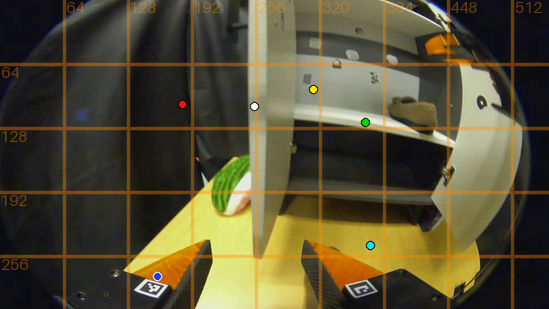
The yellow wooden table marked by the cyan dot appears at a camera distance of 357 millimetres.
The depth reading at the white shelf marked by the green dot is 334 millimetres.
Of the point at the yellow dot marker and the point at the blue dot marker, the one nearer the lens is the point at the blue dot marker.
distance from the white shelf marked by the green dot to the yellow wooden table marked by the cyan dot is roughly 335 millimetres
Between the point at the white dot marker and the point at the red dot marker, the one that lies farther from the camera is the point at the red dot marker.
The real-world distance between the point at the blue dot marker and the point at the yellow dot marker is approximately 647 millimetres.
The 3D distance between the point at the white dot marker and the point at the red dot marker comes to 598 millimetres.
